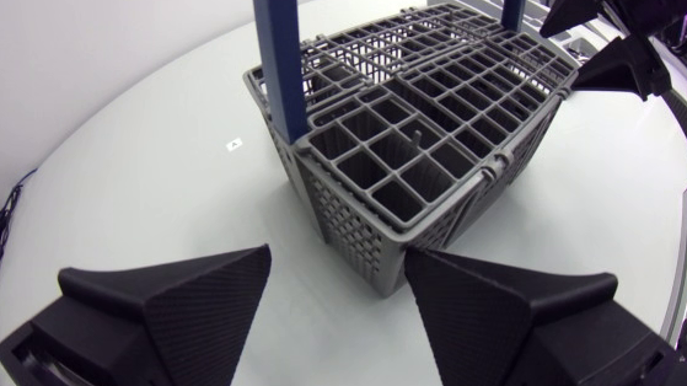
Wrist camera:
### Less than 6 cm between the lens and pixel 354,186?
No

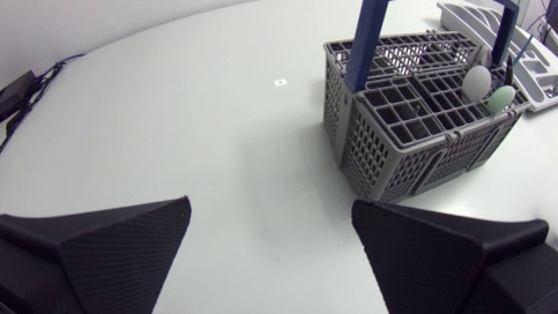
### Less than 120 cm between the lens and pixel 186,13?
Yes

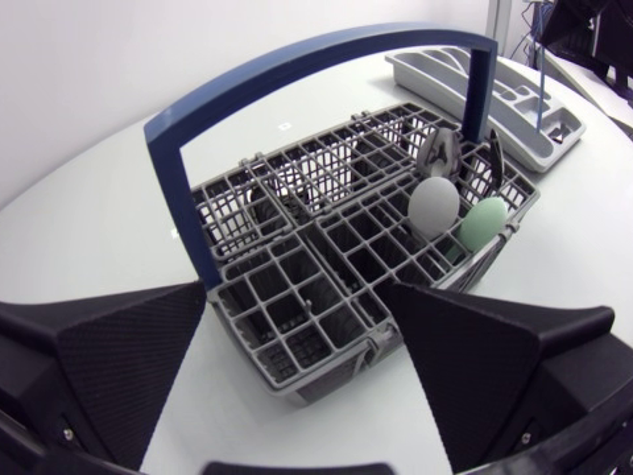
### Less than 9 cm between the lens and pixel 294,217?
No

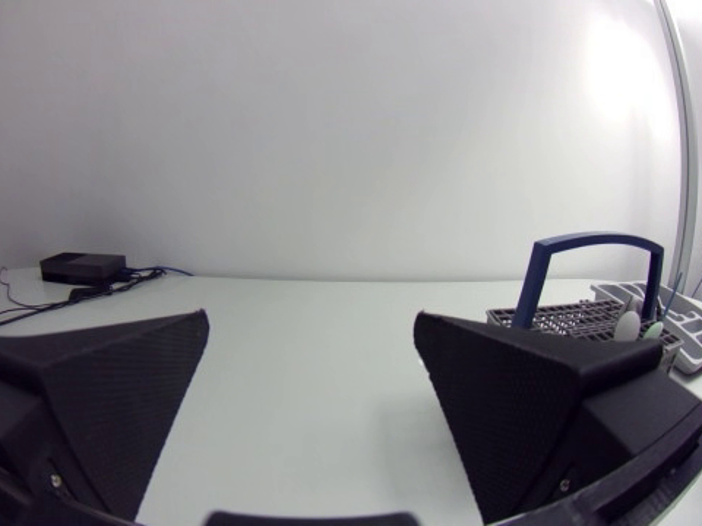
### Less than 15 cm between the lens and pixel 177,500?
No

